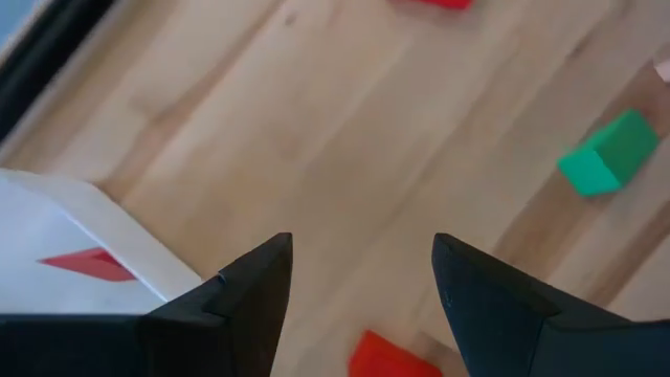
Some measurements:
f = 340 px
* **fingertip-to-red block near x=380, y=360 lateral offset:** 2 cm right.
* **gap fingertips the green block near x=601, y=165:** 19 cm.
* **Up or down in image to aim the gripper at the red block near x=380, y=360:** Down.
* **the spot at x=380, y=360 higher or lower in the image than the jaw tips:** Lower.
